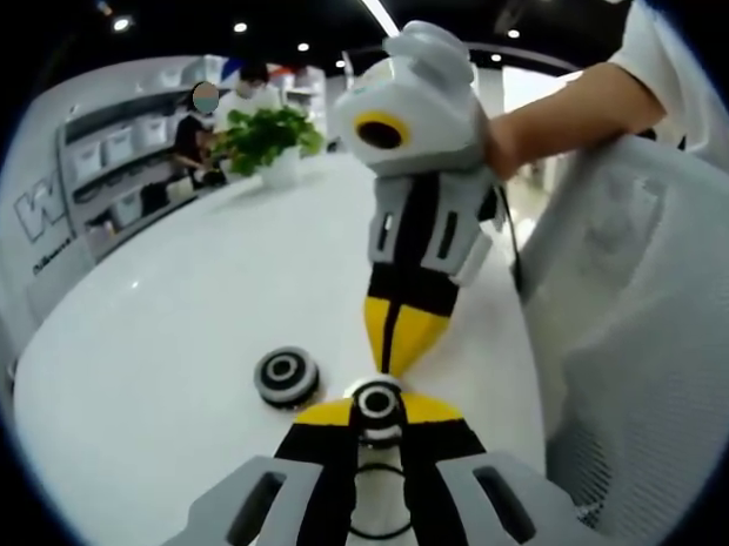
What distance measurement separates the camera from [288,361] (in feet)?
0.48

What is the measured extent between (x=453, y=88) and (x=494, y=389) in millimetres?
176

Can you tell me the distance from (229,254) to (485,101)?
4.96 m

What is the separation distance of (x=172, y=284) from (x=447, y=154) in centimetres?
38.5

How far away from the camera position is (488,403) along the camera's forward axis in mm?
125

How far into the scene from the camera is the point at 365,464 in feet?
0.34

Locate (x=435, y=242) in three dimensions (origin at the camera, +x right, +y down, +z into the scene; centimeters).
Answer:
(3.8, -1.6, 12.8)

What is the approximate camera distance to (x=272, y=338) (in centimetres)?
19.3

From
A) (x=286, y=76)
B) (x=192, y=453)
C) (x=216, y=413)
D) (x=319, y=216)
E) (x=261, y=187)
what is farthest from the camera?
(x=286, y=76)

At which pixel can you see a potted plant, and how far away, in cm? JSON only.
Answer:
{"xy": [266, 134], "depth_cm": 62.6}

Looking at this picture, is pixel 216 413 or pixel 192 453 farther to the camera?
pixel 216 413

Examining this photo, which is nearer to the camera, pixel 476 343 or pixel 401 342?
pixel 401 342

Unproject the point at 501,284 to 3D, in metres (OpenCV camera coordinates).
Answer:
(0.137, 0.011, 0.224)

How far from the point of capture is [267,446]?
0.11 metres

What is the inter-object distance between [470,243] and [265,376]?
0.465ft

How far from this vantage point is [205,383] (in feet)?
0.50

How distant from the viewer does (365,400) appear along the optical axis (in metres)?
0.12

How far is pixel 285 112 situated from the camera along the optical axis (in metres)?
0.64
